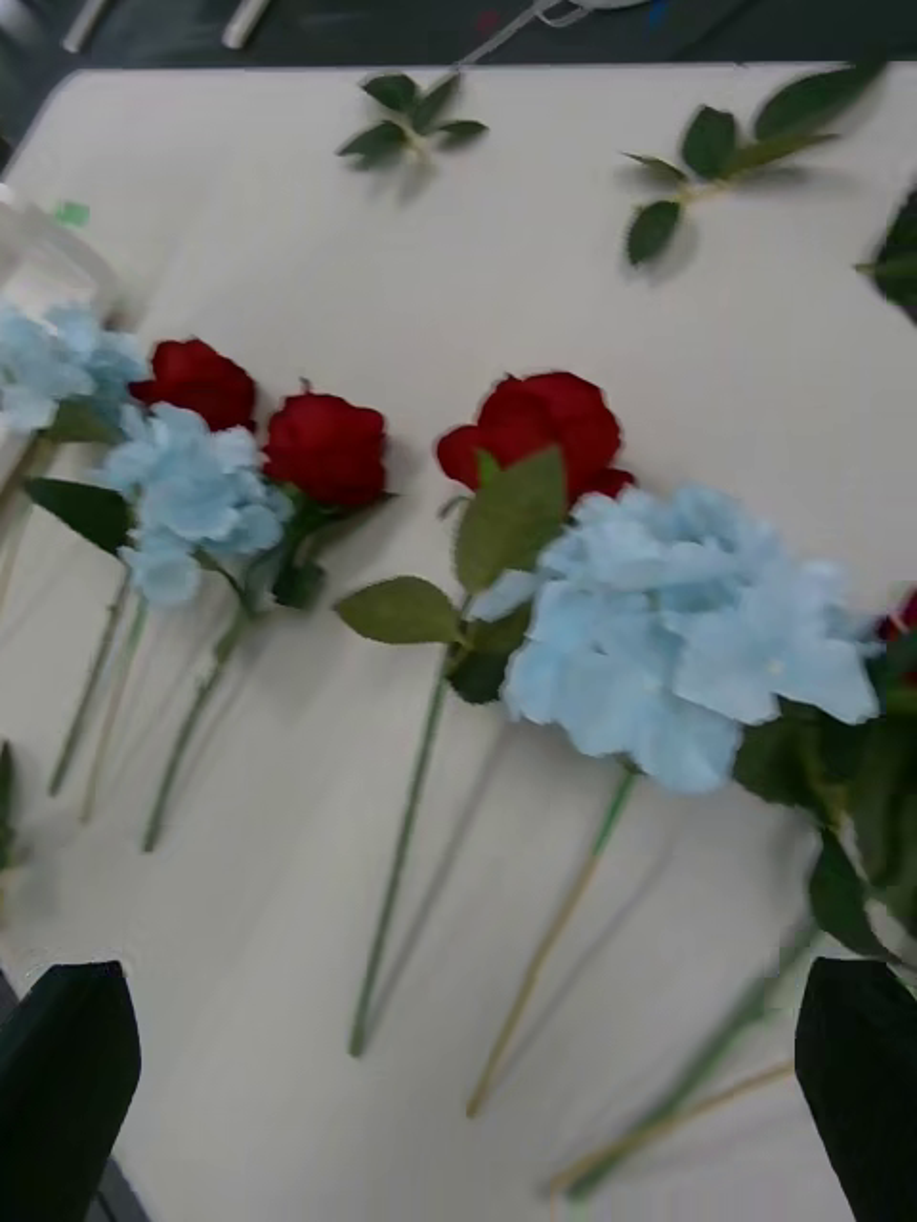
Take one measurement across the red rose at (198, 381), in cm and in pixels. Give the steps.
True size ≈ 7.4 cm
Edges: (151, 364), (255, 403)
Apparent size = √((255 - 151)² + (403 - 364)²) = 111 px
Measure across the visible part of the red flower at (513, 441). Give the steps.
True size ≈ 8.7 cm
Edges: (437, 449), (620, 432)
Apparent size = √((620 - 437)² + (449 - 432)²) = 184 px
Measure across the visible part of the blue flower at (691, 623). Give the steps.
True size ≈ 12.2 cm
Edges: (509, 706), (824, 564)
Apparent size = √((824 - 509)² + (706 - 564)²) = 346 px
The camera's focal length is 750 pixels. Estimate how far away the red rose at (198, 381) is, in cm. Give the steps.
Distance from the camera = focal length × true size / apparent size = 750 × 7.4 / 111 = 50.0 cm
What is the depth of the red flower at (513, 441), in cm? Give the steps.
Distance from the camera = focal length × true size / apparent size = 750 × 8.7 / 184 = 35.5 cm
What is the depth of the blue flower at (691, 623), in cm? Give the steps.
Distance from the camera = focal length × true size / apparent size = 750 × 12.2 / 346 = 26.4 cm
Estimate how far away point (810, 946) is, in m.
0.291
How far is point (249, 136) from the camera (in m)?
0.670
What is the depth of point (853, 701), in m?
0.237
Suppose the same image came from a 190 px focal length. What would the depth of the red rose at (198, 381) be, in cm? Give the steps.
Distance from the camera = focal length × true size / apparent size = 190 × 7.4 / 111 = 12.7 cm
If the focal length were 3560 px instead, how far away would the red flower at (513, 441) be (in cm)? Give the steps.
Distance from the camera = focal length × true size / apparent size = 3560 × 8.7 / 184 = 168.3 cm
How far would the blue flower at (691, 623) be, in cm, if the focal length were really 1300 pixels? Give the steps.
Distance from the camera = focal length × true size / apparent size = 1300 × 12.2 / 346 = 45.8 cm
